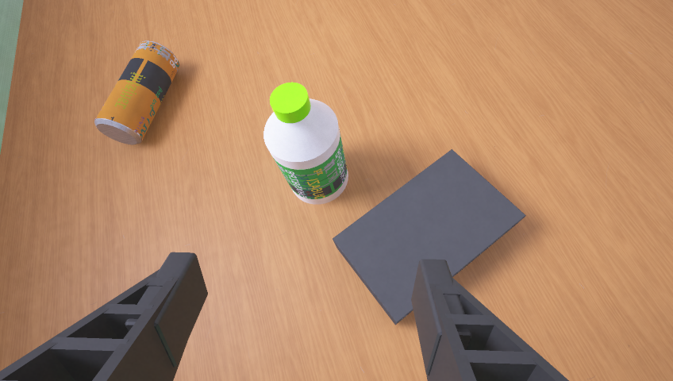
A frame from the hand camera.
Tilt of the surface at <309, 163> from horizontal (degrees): 89°
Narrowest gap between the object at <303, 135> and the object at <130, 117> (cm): 19.7 cm
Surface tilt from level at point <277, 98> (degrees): 0°
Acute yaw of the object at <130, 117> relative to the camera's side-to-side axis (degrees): 78°
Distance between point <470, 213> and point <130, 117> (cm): 39.8 cm
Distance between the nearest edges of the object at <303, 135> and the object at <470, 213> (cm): 4.6 cm
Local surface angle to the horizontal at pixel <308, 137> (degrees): 53°
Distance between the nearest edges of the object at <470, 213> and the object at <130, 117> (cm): 28.3 cm
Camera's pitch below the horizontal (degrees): 64°
